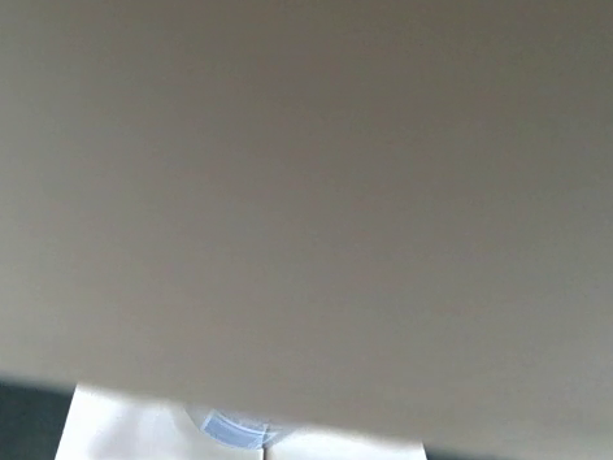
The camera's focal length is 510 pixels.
[request] The surface at column 77, row 439 nearer to the lens than the surface at column 600, row 443?
[reply] No
[request] Estimate how far from the lens the surface at column 43, row 389 is. Use metres. Answer in a sentence.
[reply] It's 0.11 meters away.
[request] Compared with the surface at column 34, row 438, is the surface at column 95, row 432 farther from the camera?
[reply] Yes
[request] I'd like the distance from the camera to the surface at column 81, row 420. Use metres. Answer in a sentence.
[reply] The depth is 0.18 meters.
[request] How far do you reckon the surface at column 81, row 420 is from the surface at column 34, row 438? Use metres. Answer in a sentence.
[reply] I'd say 0.08 meters.
[request] In this photo, does the surface at column 362, row 459 lie less than 0.1 meters from the point the shot was taken from?
[reply] No
